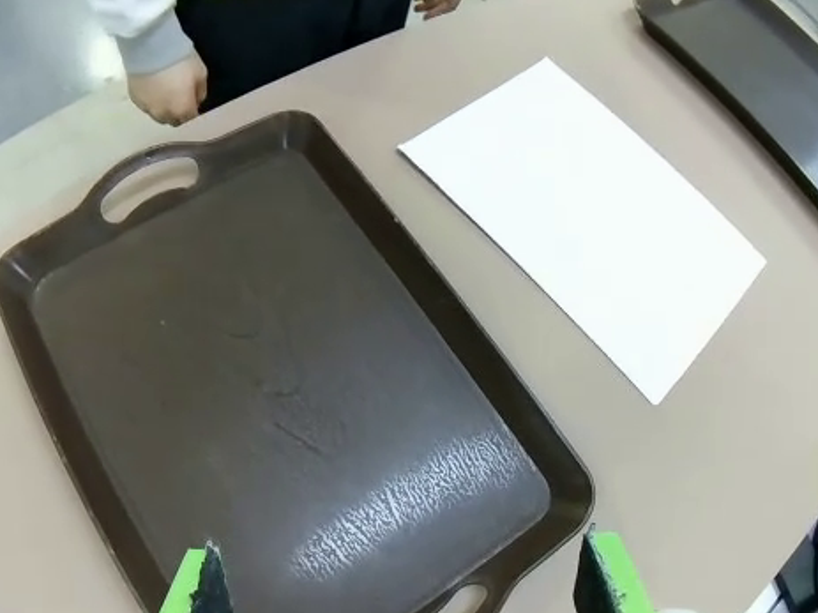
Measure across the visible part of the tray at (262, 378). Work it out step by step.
True size ≈ 28.8 cm
Opposite edges: (103, 531), (454, 297)
Size in pixels = √((454 - 103)² + (531 - 297)²) = 422 px
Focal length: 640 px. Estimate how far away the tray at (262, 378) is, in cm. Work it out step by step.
Depth = focal length × true size / size in pixels = 640 × 28.8 / 422 = 43.7 cm
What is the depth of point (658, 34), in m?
0.615
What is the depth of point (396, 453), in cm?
42.9
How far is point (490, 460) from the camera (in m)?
0.436
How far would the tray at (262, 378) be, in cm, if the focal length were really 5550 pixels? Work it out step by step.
Depth = focal length × true size / size in pixels = 5550 × 28.8 / 422 = 378.8 cm
